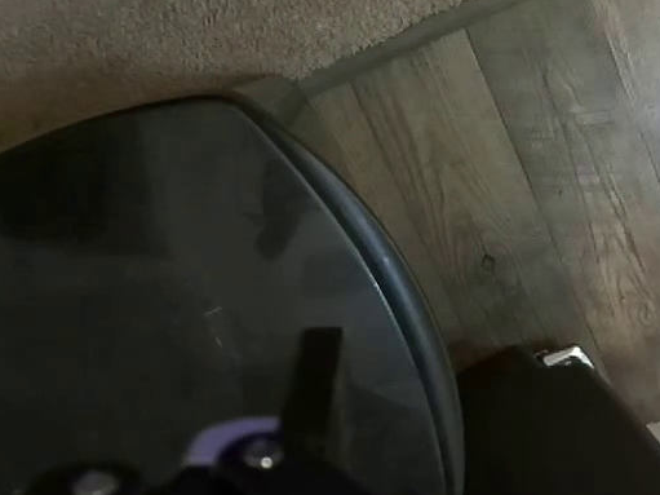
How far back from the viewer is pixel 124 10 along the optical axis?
1188mm

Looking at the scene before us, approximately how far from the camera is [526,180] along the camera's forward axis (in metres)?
1.258

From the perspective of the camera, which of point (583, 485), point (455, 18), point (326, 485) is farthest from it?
point (455, 18)

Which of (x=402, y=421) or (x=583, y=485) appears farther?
(x=583, y=485)

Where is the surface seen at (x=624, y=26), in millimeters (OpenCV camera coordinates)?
(382, -286, 1201)

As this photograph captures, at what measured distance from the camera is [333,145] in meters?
1.250

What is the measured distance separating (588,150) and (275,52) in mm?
429

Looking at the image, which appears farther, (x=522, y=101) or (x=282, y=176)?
(x=522, y=101)

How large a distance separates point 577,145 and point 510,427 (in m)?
0.410

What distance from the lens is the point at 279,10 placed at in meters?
1.188

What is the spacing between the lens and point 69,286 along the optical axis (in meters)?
0.613

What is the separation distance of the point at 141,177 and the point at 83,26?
66.1 cm

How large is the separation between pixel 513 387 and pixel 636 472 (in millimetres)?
378

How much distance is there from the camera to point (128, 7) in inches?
46.76

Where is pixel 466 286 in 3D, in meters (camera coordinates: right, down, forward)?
(0.192, 0.054, 1.303)

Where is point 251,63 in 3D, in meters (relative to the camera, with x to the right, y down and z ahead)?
(-0.095, -0.228, 1.204)

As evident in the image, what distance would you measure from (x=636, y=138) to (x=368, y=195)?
0.367 meters

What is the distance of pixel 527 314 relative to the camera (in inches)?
51.61

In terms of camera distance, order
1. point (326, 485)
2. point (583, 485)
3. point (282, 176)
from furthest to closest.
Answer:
point (583, 485) > point (282, 176) > point (326, 485)

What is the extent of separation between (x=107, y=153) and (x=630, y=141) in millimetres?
843

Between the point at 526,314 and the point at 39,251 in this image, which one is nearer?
the point at 39,251

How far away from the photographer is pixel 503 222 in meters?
1.275

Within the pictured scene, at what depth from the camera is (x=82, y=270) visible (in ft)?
2.003
